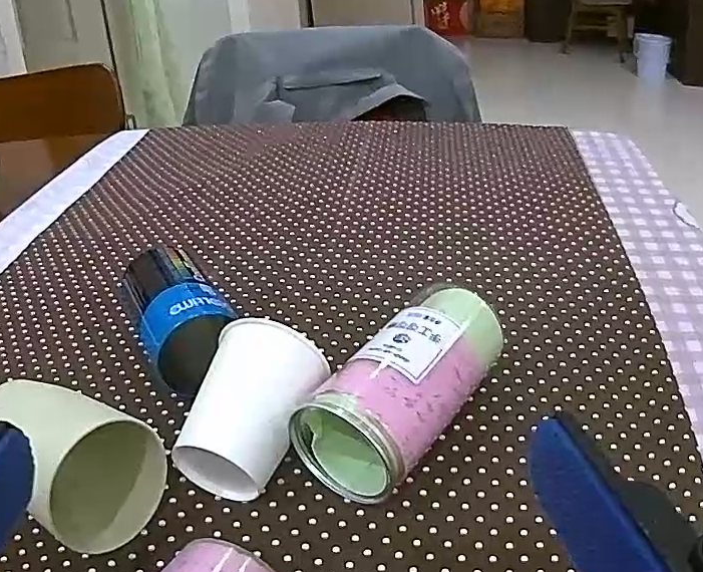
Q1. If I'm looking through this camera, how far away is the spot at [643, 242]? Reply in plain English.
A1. The distance from the camera to the spot at [643, 242] is 0.535 m.

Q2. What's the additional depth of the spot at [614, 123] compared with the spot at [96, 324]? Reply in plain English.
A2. Behind the spot at [96, 324], at a greater camera distance, sits the spot at [614, 123], by 2.366 m.

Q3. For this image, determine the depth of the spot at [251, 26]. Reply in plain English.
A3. In this image, the depth of the spot at [251, 26] is roughly 2.404 m.

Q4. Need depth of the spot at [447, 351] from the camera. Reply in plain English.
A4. By my estimate, the spot at [447, 351] is 0.339 m from the camera.

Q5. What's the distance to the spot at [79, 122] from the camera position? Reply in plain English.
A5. The estimated depth of the spot at [79, 122] from the camera is 1.045 m.

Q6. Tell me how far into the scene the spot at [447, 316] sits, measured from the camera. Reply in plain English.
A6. The z-distance from the camera to the spot at [447, 316] is 0.356 m.

